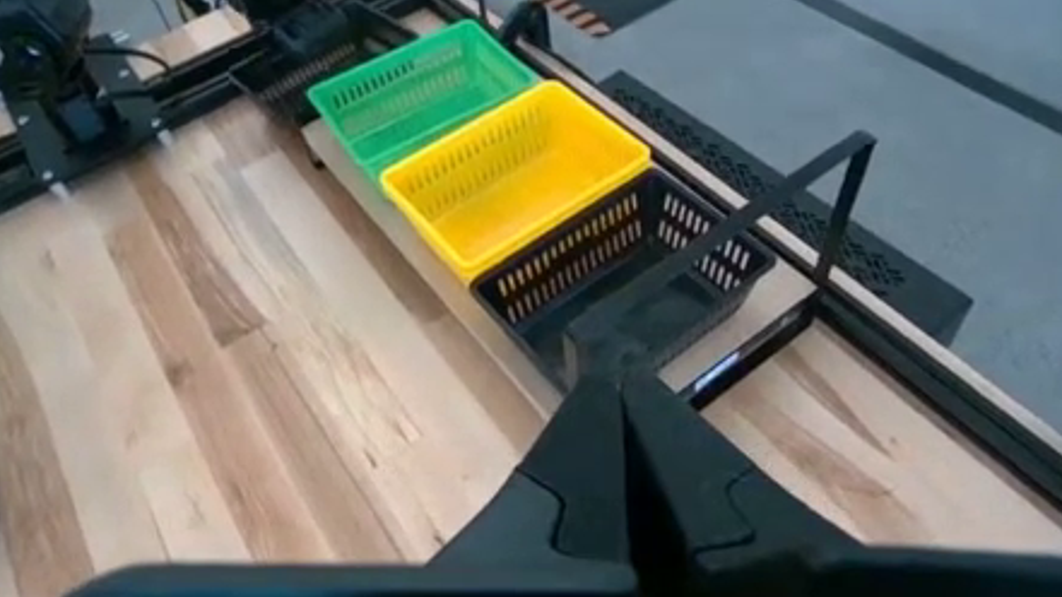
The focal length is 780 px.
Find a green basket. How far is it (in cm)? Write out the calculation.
Pixel: (413, 92)
Edge pixels: (337, 139), (495, 41)
Apparent size = √((495 - 337)² + (139 - 41)²) = 186 px
Real size ≈ 15.3 cm
Depth = focal length × real size / apparent size = 780 × 15.3 / 186 = 64.2 cm
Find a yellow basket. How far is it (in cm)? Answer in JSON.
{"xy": [543, 157], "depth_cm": 60.8}
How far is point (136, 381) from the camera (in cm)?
58.6
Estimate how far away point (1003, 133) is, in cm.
185.0
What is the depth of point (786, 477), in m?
0.481
